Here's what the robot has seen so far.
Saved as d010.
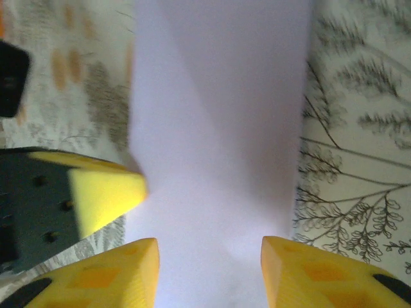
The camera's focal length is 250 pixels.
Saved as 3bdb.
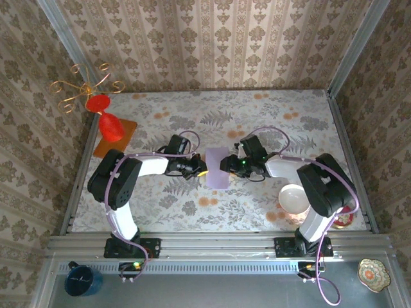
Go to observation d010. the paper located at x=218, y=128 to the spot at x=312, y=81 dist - 4.6 centimeters
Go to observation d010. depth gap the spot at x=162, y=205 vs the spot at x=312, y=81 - 7.0 centimeters
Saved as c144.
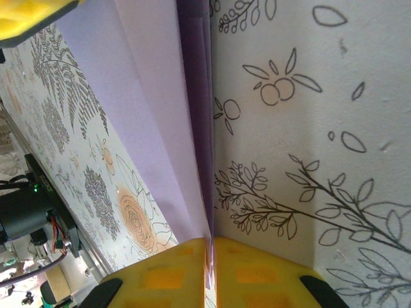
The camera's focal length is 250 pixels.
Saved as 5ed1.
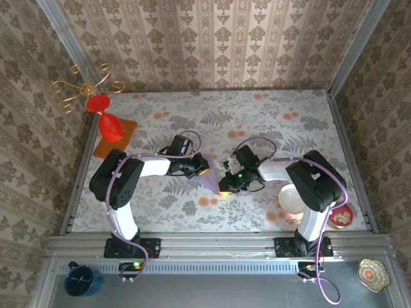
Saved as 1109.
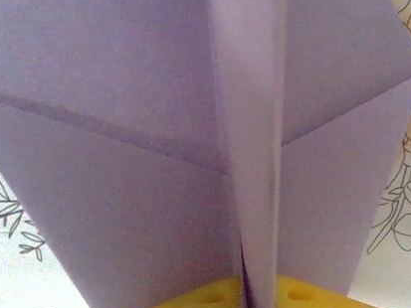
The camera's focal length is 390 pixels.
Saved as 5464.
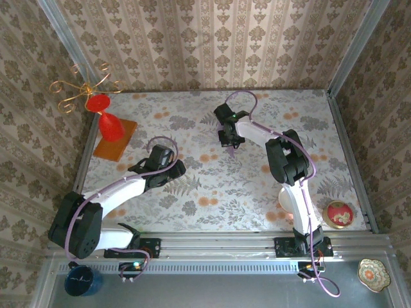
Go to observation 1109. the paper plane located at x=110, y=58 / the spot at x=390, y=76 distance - 6.2 centimeters
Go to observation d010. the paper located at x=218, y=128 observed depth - 11.7 centimeters
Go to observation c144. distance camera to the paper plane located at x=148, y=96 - 9.0 centimeters
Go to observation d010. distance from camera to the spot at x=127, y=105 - 16.9 centimeters
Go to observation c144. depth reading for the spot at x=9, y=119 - 50.2 centimeters
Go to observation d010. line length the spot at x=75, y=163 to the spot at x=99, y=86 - 8.5 centimeters
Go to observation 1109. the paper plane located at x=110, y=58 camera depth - 8.4 centimeters
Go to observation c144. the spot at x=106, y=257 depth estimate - 24.5 centimeters
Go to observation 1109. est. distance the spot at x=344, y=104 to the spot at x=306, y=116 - 0.9 centimeters
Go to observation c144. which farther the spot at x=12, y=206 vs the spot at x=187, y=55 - the spot at x=12, y=206
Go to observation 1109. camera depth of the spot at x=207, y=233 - 8.8 centimeters
